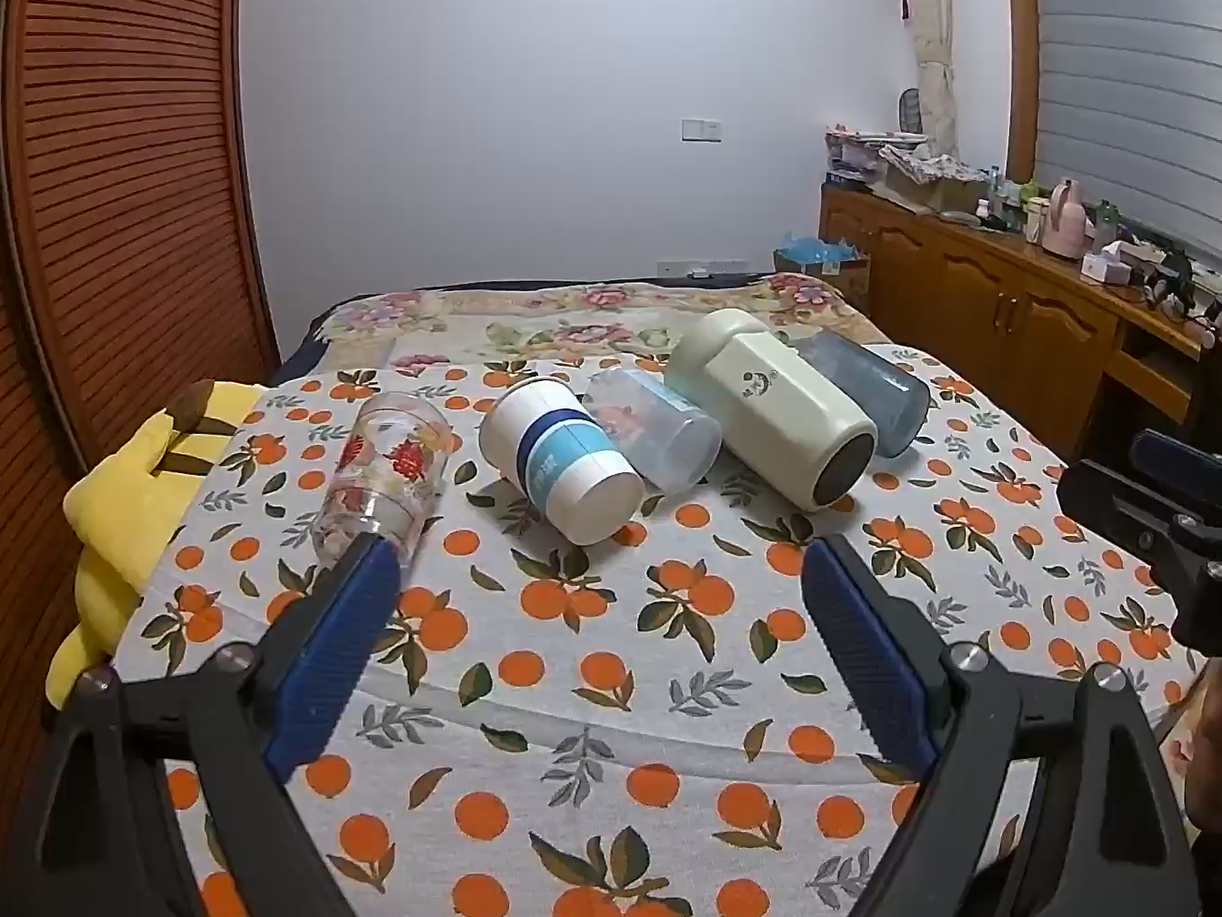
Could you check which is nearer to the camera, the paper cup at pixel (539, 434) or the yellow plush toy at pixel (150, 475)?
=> The paper cup.
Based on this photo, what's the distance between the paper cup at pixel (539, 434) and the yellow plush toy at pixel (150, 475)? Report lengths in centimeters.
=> Around 45.2 centimeters.
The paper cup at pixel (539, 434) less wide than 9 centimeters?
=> Yes.
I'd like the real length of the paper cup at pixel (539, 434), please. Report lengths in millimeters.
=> Around 102 millimeters.
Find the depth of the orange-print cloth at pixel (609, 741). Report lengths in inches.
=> Around 7.8 inches.
